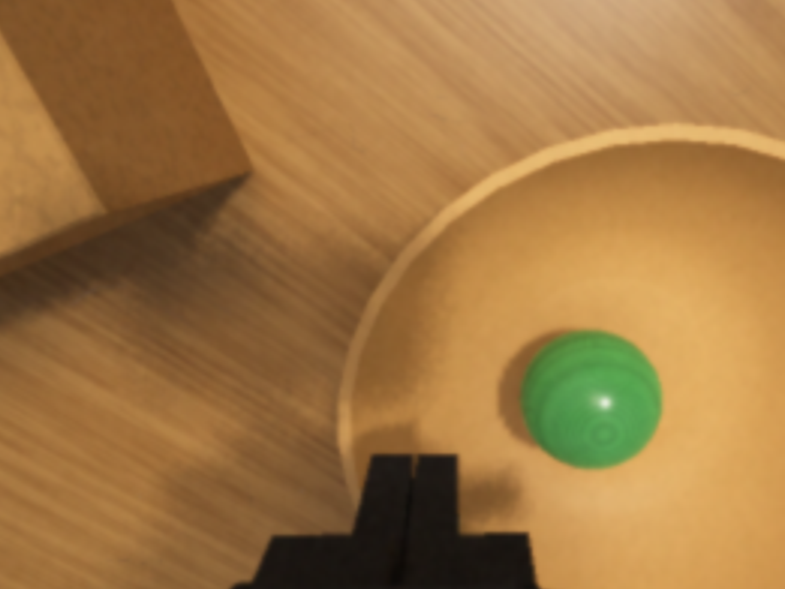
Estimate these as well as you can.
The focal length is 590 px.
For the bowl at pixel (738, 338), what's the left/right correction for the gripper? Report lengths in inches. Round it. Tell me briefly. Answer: From here, 4 in right.
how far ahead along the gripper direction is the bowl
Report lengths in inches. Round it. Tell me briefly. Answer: Roughly 2 in ahead of the tips.
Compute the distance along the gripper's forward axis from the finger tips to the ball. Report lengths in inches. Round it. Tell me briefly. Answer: 1 in ahead.
